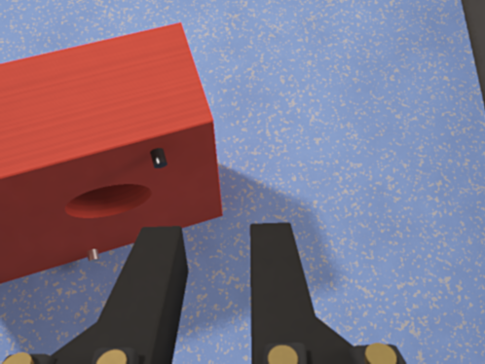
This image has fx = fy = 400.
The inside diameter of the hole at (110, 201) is 39 millimeters.
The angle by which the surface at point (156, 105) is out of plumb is 90 deg.
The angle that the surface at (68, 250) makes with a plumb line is 0 deg.
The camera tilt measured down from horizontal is 70 deg.
